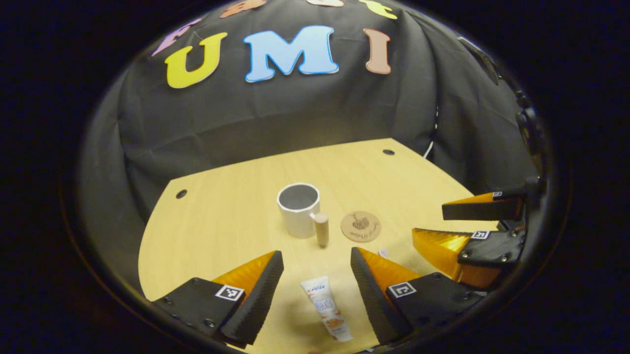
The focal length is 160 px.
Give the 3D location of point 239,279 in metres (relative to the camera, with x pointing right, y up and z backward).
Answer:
(-0.052, -0.076, -0.078)

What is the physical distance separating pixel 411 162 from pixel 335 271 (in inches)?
20.73

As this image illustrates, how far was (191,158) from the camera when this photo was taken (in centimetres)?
56.5

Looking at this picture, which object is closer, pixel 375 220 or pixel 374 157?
pixel 375 220

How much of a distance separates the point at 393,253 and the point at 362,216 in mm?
124

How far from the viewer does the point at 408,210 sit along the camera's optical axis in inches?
13.69

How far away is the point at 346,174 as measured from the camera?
48.8cm

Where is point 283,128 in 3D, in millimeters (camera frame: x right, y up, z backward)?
(-130, 249, -611)

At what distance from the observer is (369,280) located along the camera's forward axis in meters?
0.08

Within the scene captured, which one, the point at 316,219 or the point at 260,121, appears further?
the point at 260,121

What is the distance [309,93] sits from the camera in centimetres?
53.3

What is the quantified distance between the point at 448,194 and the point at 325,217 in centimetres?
43.5

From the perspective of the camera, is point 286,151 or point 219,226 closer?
point 219,226

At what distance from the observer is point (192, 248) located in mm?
263

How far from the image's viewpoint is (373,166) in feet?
1.69

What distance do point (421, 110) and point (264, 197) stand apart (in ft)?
2.41

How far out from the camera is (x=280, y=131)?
2.014 ft

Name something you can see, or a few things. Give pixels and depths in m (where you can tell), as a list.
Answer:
- white cup (299, 209)
- round wooden coaster (360, 226): 0.321 m
- white toothpaste tube (326, 314)
